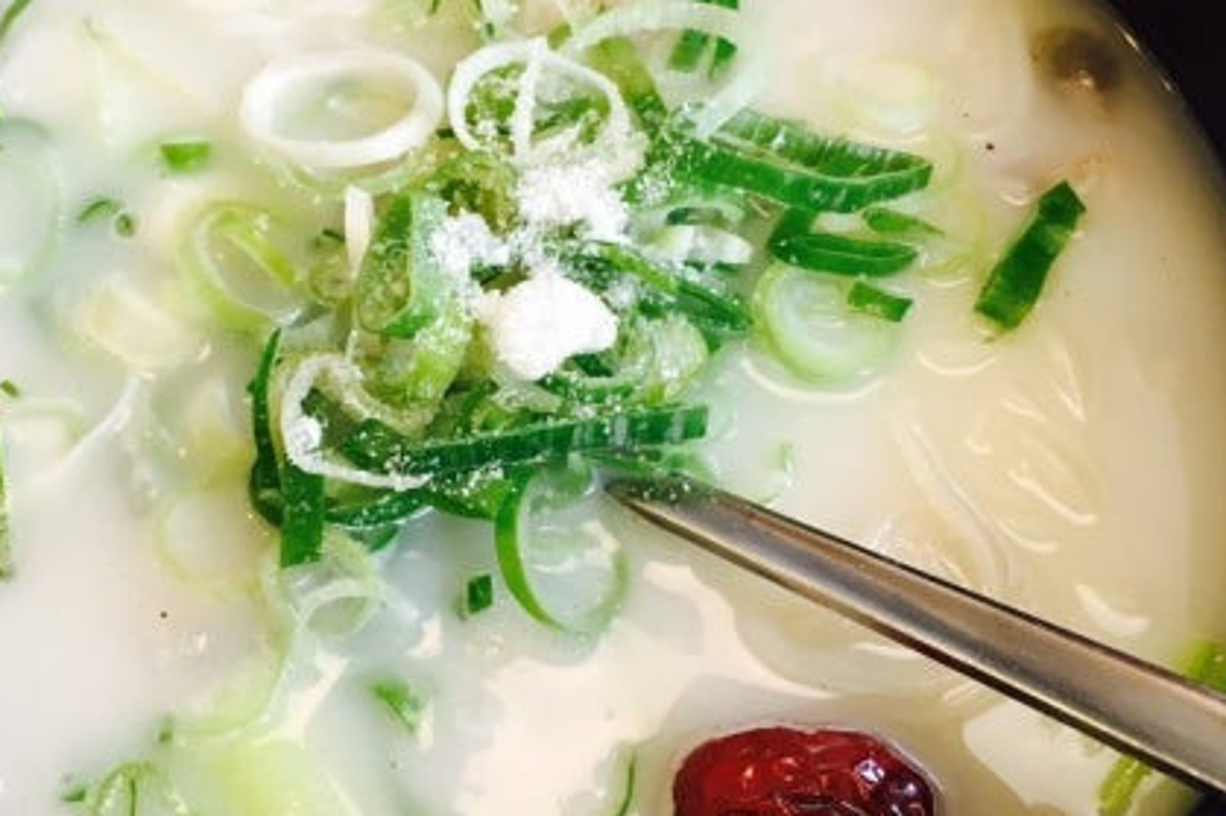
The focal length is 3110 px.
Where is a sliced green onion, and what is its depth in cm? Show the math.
Location: (528, 440)
Opposite edges: (355, 457), (709, 425)
Apparent span = √((709 − 355)² + (457 − 425)²) = 355 px
Actual span ≈ 3.3 cm
Distance from the camera = focal length × actual span / apparent span = 3110 × 3.3 / 355 = 28.9 cm
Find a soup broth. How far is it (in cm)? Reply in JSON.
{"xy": [484, 656], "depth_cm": 29.5}
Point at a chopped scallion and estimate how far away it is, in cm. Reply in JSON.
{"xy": [1204, 674], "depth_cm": 29.0}
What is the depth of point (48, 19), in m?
0.337
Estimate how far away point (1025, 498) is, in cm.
30.5
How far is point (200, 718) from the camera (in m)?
0.290
